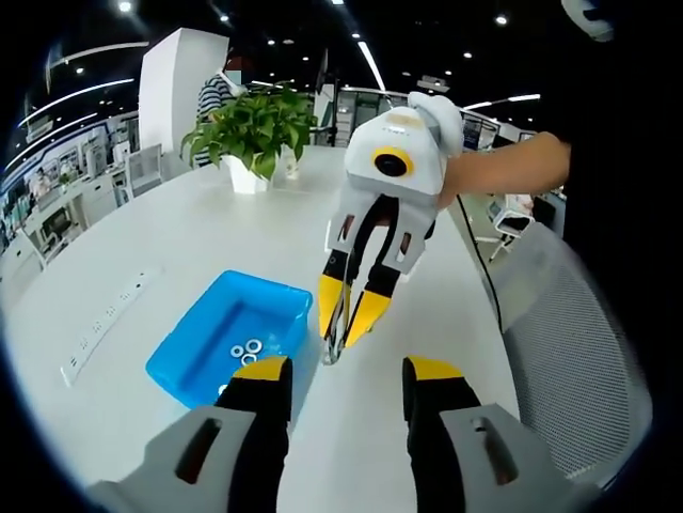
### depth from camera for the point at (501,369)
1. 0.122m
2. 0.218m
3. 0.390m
2. 0.218m

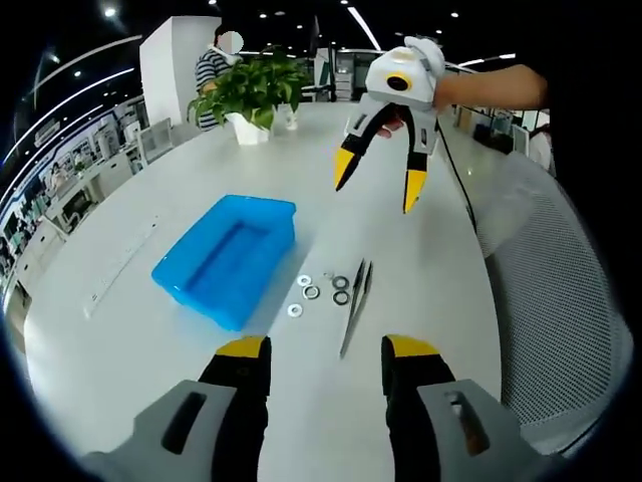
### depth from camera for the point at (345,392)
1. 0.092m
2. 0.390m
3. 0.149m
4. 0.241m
3. 0.149m

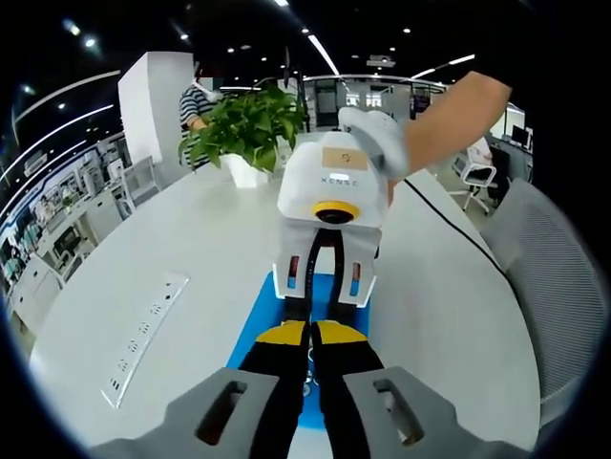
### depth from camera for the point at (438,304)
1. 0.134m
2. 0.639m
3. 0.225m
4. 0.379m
3. 0.225m

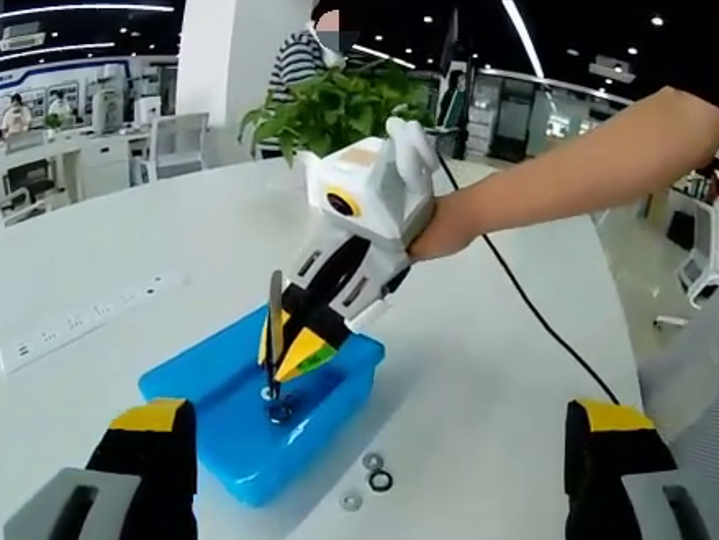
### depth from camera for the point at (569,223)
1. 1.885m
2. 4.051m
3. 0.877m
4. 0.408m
3. 0.877m

